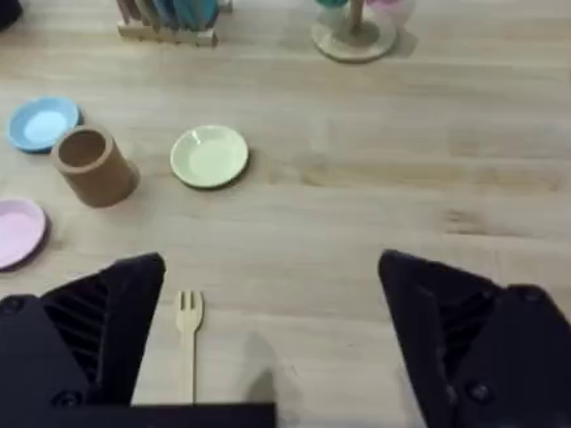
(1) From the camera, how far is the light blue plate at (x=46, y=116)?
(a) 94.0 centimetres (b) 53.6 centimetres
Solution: b
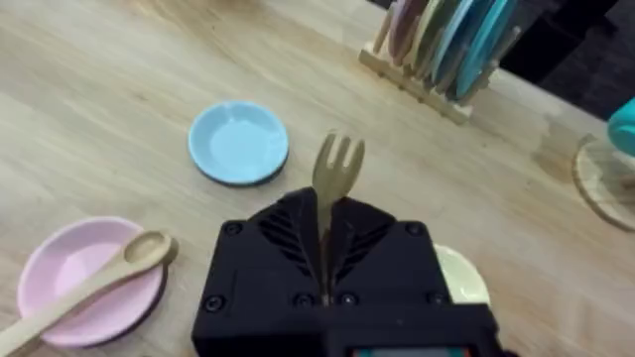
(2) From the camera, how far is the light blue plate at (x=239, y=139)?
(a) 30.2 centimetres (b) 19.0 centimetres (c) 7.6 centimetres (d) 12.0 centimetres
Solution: a
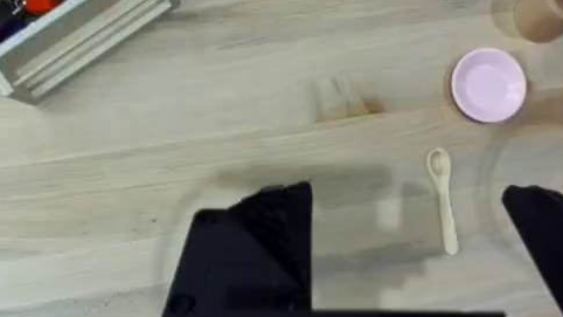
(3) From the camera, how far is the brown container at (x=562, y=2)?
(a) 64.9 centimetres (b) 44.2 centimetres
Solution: b
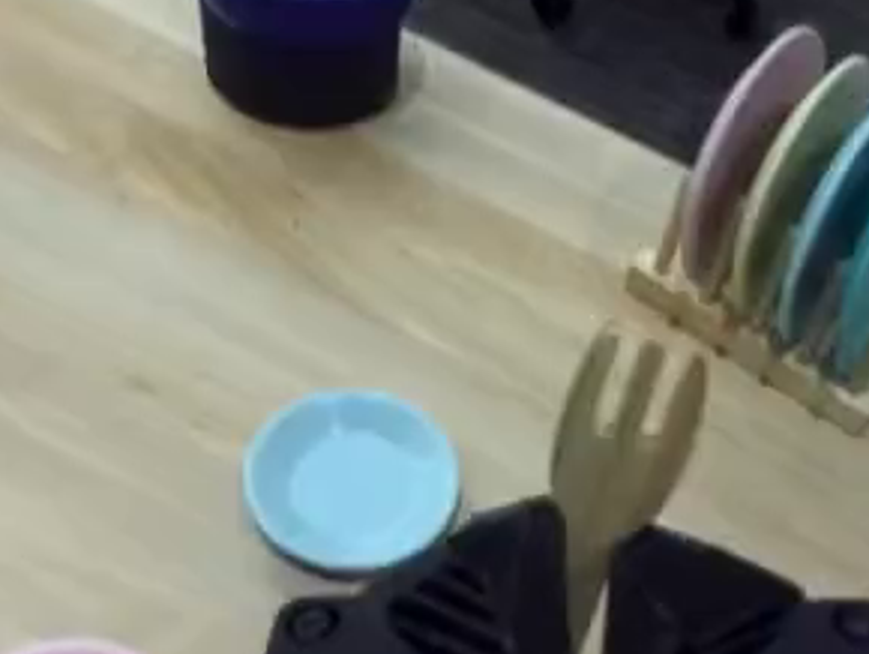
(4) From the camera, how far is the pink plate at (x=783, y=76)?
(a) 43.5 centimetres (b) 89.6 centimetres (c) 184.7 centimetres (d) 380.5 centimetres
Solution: a
